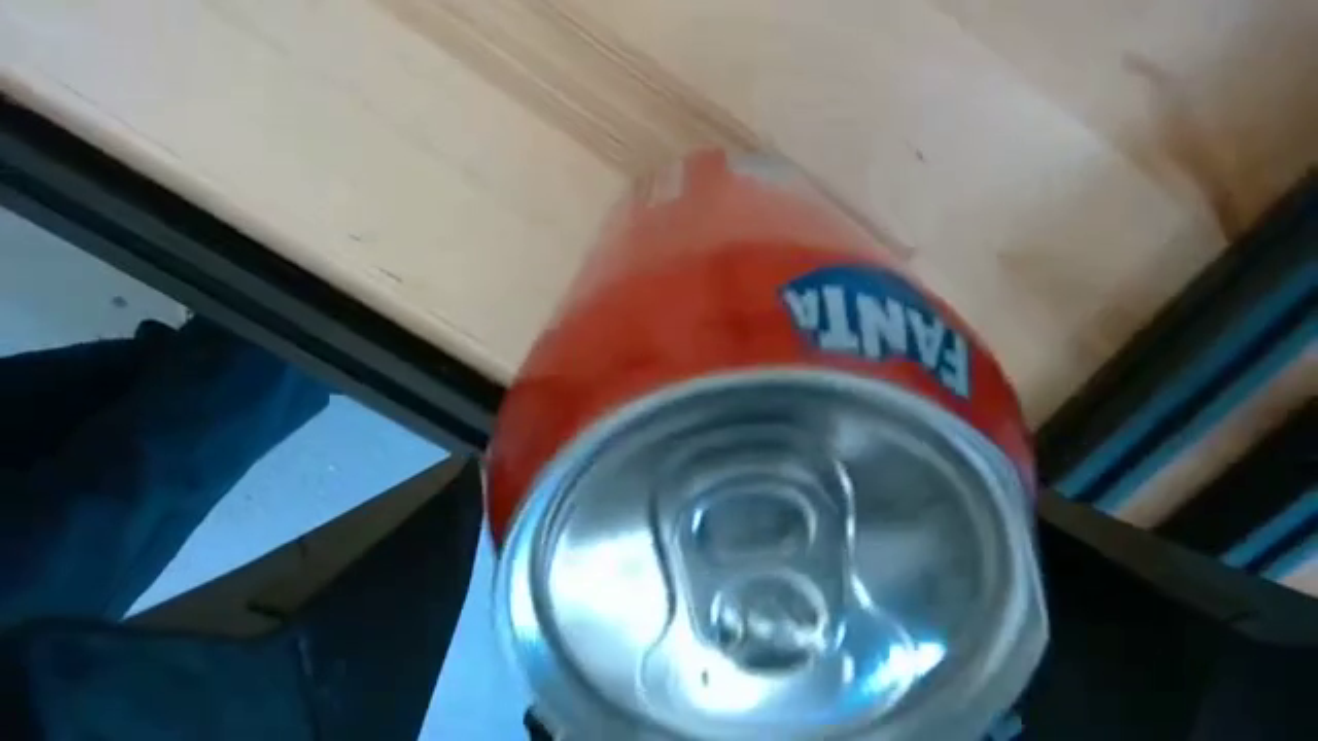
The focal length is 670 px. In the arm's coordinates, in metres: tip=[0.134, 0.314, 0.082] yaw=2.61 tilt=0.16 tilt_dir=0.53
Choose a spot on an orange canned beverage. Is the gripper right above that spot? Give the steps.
Orange canned beverage: at (762, 474)
Going straight down, the gripper lands at: (722, 487)
Error right in the image ≈ 0.002 m
Error up in the image ≈ 0.026 m
Image right, in the arm's axes = (cos(yaw), sin(yaw)) = (cos(2.61), sin(2.61)) = (-0.862, 0.507)
Image up, in the arm's axes = (-sin(yaw), cos(yaw)) = (-0.507, -0.862)
Move = error right × image right + error up × image up = 0.002 × (-0.862, 0.507) + 0.026 × (-0.507, -0.862) = (-0.015, -0.021) m
New position = tip + move = (0.134, 0.314) + (-0.015, -0.021) = (0.119, 0.293) m
Distance to move = √((-0.015)² + (-0.021)²) = 0.026 m
Lined up (within 0.02 m)? 0.026 ≥ 0.02, so no
